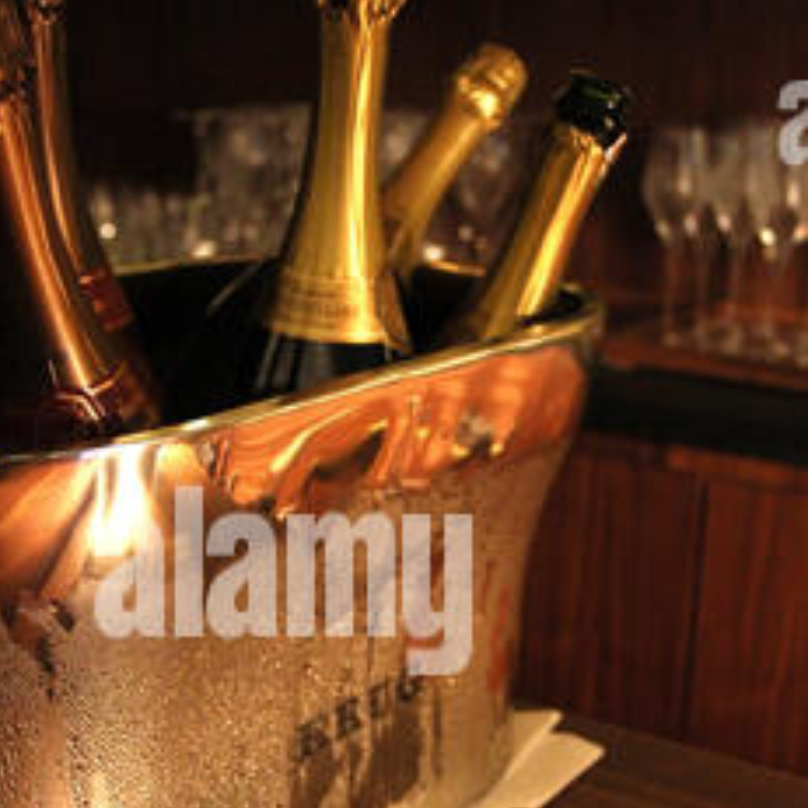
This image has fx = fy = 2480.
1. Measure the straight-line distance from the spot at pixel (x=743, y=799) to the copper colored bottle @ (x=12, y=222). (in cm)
39.0 centimeters.
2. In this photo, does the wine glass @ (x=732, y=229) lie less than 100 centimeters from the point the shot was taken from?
No.
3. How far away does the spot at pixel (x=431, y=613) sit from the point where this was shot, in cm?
90.1 centimeters.
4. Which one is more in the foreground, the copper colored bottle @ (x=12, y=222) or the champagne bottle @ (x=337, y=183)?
The copper colored bottle.
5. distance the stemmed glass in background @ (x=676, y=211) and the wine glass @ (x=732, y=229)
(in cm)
5.0 centimeters.
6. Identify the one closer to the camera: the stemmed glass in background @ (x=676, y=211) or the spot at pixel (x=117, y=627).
The spot at pixel (x=117, y=627).
